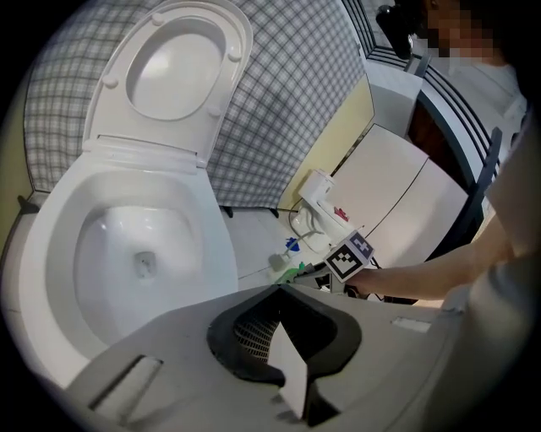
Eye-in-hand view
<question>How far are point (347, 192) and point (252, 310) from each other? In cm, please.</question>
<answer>179.5 centimetres</answer>
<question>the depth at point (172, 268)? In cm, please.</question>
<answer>29.8 centimetres</answer>
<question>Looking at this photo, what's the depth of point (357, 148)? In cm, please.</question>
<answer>141.3 centimetres</answer>
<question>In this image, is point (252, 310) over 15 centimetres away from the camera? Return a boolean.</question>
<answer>false</answer>
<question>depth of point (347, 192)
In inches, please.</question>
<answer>59.5 inches</answer>
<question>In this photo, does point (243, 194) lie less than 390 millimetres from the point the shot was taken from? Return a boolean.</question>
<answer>false</answer>
